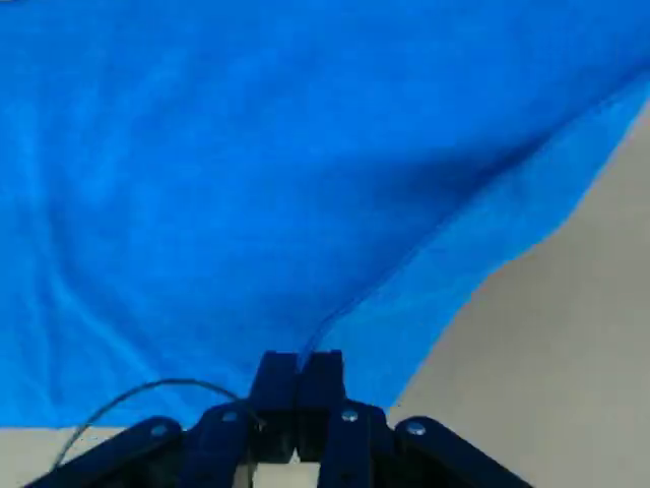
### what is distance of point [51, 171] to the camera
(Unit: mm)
281 millimeters

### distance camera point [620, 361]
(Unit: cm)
26.7 centimeters

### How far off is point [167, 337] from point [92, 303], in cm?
6.7 centimeters

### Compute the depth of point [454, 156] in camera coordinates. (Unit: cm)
23.6 centimeters

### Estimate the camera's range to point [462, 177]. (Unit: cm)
24.0 centimeters

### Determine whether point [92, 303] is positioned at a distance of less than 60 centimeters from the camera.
yep

